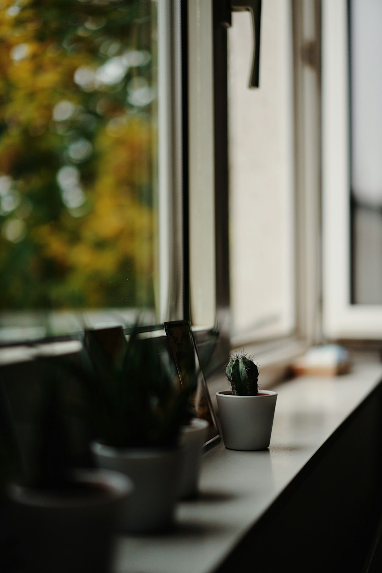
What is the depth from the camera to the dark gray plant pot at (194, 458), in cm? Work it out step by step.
Opposite edges: (196, 418), (181, 498)
Physical span across the line of sight ≈ 9.6 cm
Span in the image = √((196 − 181)² + (498 − 418)²) = 81 px
Focal length ≈ 600 px
Depth = focal length × physical span / span in the image = 600 × 9.6 / 81 = 71.1 cm
